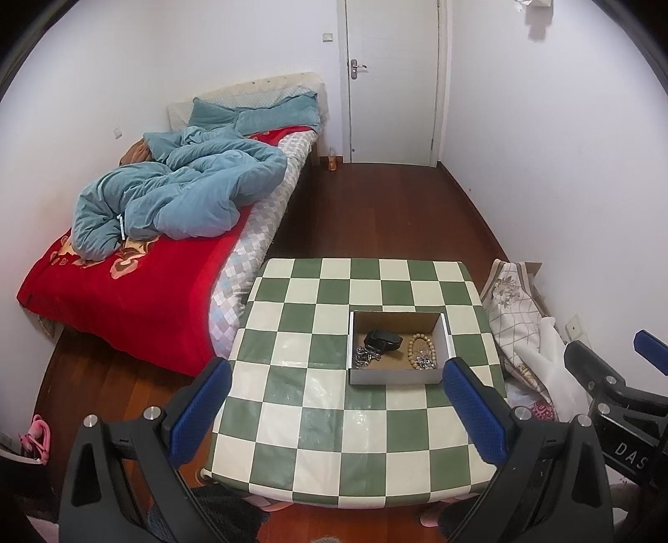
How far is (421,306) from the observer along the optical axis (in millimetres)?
570

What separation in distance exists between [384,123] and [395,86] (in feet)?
1.277

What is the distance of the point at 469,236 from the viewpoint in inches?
58.98

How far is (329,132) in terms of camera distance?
82.42 inches

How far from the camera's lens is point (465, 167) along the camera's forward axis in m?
1.674

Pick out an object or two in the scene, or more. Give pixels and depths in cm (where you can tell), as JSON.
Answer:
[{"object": "shut white door", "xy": [390, 84], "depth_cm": 170.3}, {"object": "wooden bead bracelet", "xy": [417, 344]}, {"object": "shallow cardboard box", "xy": [397, 378], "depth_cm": 42.4}, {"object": "bed", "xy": [138, 267], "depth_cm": 62.9}, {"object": "green-and-white checked table", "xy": [334, 435], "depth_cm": 38.7}]

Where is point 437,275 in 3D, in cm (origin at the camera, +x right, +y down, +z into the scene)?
(26.7, -2.0, 63.6)

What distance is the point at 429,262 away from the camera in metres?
0.672

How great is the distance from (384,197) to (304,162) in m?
0.710

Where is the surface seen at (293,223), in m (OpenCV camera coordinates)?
(-0.277, -0.393, 1.623)

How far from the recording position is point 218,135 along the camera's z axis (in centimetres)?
119.9

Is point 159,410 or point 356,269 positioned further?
point 356,269

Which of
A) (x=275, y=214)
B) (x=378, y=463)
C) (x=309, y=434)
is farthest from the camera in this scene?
(x=275, y=214)

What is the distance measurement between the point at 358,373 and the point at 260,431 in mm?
208

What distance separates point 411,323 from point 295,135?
157.6cm

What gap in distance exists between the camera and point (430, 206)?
5.716 feet

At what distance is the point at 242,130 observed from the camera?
5.670ft

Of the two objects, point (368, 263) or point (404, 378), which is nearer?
point (404, 378)
